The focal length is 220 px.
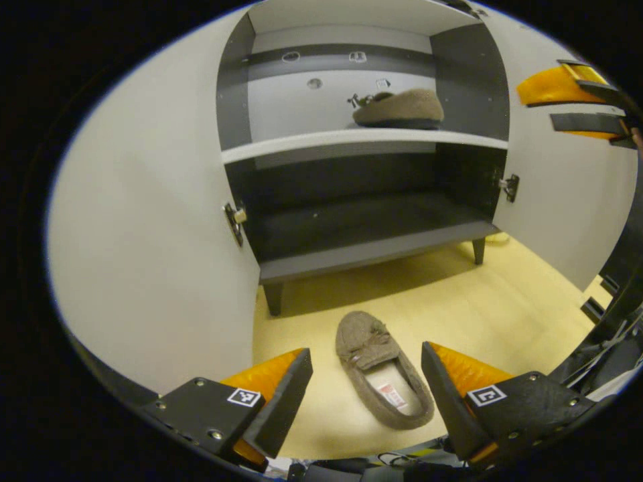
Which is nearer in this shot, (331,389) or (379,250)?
(331,389)

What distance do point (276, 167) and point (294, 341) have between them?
0.422 metres

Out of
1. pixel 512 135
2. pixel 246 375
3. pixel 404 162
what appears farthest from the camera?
pixel 404 162

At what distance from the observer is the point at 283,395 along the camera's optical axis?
83mm

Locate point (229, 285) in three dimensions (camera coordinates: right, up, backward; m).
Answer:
(-0.105, -0.055, -0.221)

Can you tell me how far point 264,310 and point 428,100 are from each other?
51.6 cm

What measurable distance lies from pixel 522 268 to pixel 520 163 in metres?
0.306

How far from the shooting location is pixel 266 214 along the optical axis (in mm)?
509

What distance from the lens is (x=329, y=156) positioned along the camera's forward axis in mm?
478

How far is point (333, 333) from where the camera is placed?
1.115 feet

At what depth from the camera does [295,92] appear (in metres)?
0.386

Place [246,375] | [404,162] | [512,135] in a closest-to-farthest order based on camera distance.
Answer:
[246,375], [512,135], [404,162]

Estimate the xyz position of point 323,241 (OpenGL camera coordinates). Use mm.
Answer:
(4, -1, -388)

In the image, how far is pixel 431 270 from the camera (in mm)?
426

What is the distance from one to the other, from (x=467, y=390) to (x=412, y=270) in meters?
0.407

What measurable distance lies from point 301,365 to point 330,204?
1.473ft

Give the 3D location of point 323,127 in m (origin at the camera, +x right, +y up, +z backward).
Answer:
(-0.008, 0.308, -0.449)

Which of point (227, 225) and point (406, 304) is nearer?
point (227, 225)

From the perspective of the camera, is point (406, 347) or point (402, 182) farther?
point (402, 182)

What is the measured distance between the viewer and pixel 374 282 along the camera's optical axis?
433 mm

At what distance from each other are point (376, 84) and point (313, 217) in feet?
1.346

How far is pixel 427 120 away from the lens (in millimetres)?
243

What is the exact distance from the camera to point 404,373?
22.3cm
